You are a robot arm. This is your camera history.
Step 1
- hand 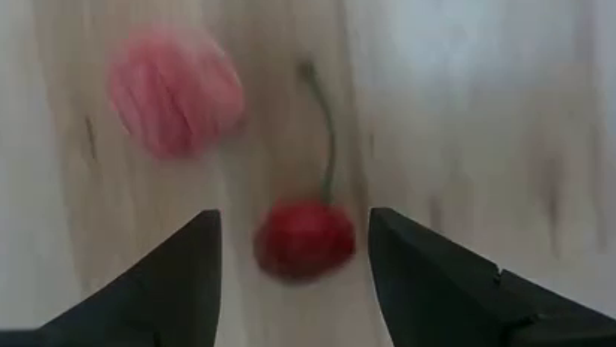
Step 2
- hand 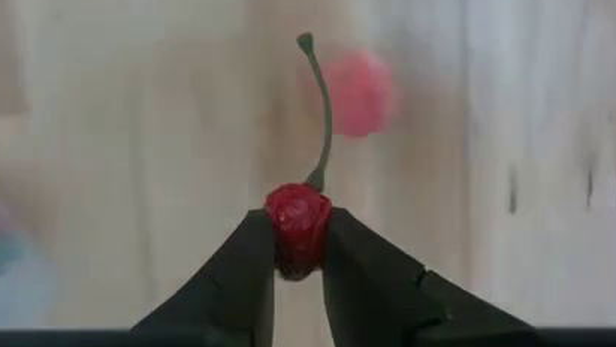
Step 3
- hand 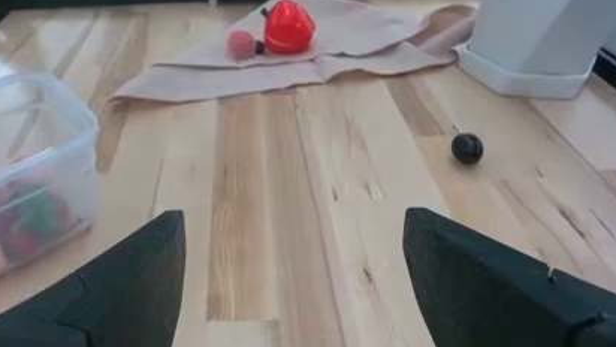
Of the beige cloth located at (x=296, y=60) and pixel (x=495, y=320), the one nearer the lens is pixel (x=495, y=320).
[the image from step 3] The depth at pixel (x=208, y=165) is 40.8 cm.
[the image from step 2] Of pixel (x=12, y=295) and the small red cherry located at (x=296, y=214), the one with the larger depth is pixel (x=12, y=295).
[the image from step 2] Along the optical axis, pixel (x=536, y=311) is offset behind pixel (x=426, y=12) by 2.6 cm.
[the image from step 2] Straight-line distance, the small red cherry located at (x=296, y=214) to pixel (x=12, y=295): 16.0 cm.
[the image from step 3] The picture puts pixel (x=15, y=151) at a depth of 38.6 cm.
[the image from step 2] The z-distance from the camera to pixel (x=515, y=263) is 19.5 cm.
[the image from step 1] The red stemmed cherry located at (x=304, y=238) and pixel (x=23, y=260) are 7.9 cm apart.
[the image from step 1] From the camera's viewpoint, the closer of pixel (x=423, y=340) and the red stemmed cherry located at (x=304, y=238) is pixel (x=423, y=340).
